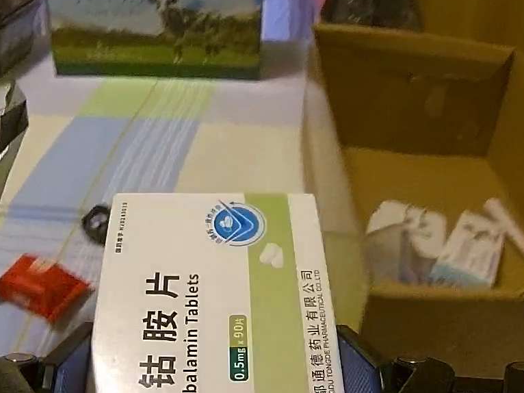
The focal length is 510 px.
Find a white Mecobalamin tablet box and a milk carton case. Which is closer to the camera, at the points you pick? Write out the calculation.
White Mecobalamin tablet box: at (216, 326), depth: about 13.0 cm
Milk carton case: at (154, 1), depth: about 59.0 cm
Comparison: 13.0 < 59.0
Closer: white Mecobalamin tablet box
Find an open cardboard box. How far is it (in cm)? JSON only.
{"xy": [477, 341], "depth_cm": 19.1}
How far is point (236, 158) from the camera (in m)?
0.504
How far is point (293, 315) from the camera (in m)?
0.131
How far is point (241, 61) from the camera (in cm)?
63.1
